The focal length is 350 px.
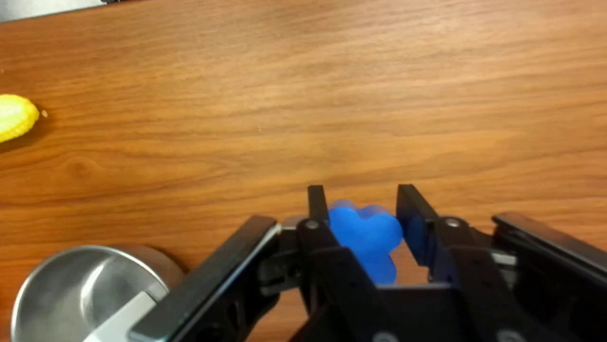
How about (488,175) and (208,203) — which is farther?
(208,203)

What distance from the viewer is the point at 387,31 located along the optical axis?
0.235 m

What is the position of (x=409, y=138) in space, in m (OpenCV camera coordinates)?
(0.071, -0.023, 0.237)

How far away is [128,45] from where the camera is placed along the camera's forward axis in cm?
25.7

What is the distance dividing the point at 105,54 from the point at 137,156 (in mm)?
79

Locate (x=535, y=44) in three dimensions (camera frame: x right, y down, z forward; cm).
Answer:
(14.9, -8.3, 22.6)

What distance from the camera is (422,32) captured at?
232 millimetres

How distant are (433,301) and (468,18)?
20.9 cm

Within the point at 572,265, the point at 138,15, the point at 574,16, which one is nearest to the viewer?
the point at 572,265

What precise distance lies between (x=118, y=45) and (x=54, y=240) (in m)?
0.158

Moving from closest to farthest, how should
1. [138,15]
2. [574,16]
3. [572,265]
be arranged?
[572,265] < [574,16] < [138,15]

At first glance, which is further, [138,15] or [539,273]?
[138,15]

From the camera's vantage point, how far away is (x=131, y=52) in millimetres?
257

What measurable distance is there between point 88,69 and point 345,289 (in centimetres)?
27.0

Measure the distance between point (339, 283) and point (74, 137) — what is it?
263 mm

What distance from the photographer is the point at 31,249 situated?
274 millimetres

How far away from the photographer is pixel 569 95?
225 millimetres

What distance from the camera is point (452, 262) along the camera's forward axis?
95 millimetres

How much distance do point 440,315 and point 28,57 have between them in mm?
329

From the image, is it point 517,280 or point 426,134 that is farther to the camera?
point 426,134

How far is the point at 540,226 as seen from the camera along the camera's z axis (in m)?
0.118

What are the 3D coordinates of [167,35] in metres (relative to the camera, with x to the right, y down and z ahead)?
(-0.101, -0.100, 0.253)

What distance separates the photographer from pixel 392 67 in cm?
23.6
